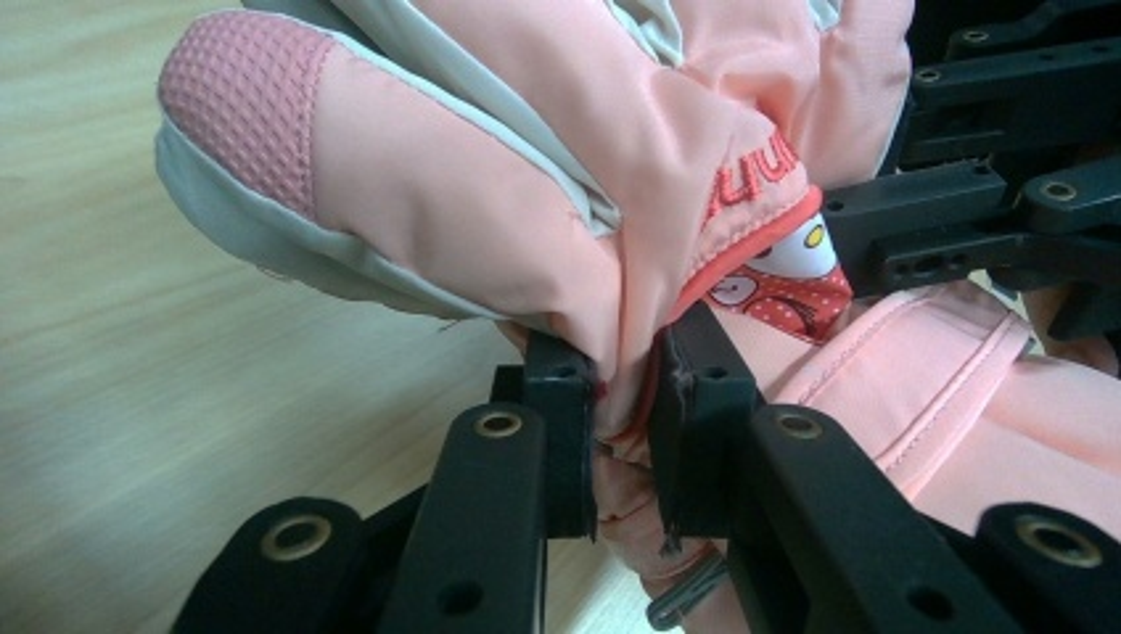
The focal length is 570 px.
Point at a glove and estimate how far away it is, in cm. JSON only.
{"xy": [530, 173], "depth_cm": 8.1}
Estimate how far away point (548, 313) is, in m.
0.088
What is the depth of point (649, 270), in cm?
9.0
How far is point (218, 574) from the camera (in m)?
0.052
